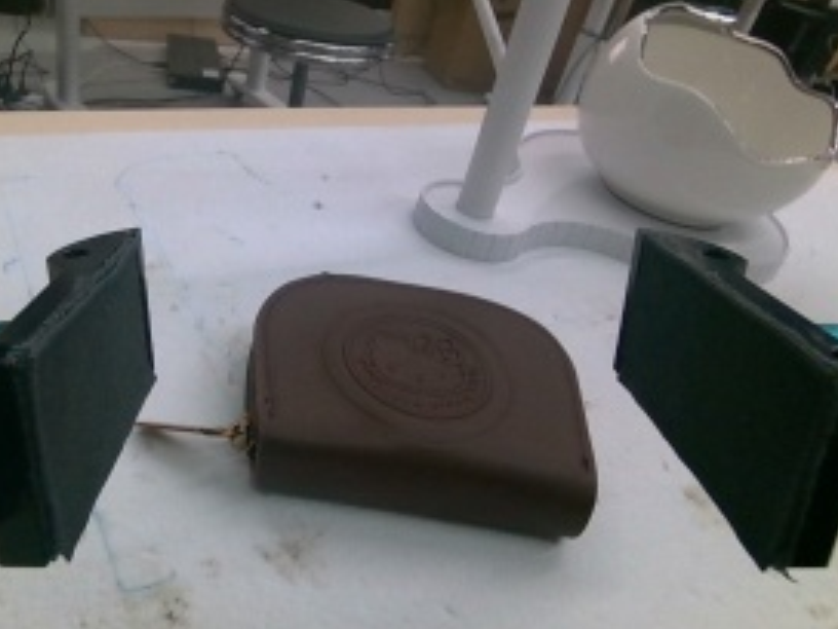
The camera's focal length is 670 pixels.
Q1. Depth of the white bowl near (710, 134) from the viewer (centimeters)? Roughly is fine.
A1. It's 33 centimeters away.

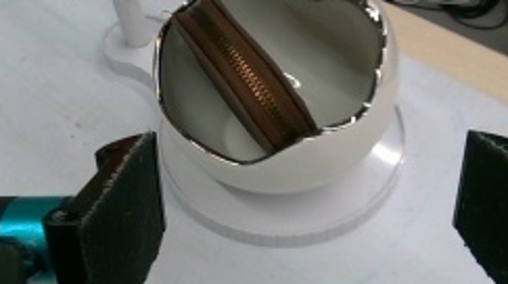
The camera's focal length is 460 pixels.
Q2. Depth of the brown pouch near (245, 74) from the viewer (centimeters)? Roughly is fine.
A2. It's 21 centimeters away.

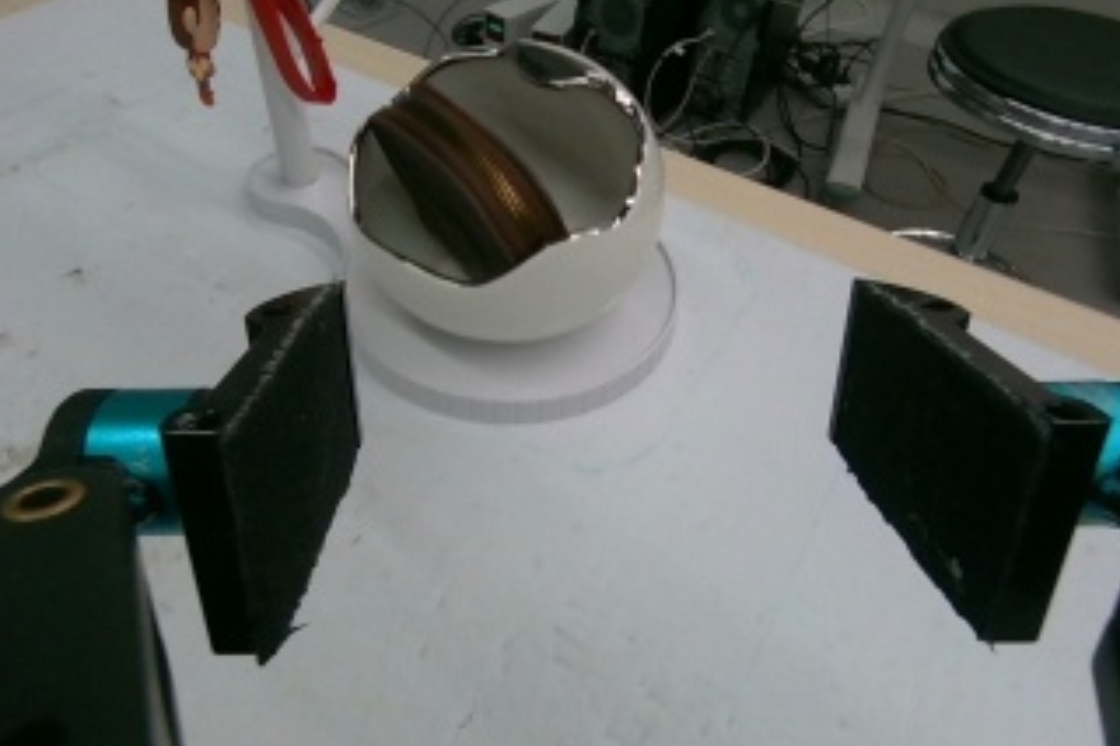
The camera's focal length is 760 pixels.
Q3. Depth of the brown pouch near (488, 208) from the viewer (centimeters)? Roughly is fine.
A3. It's 28 centimeters away.

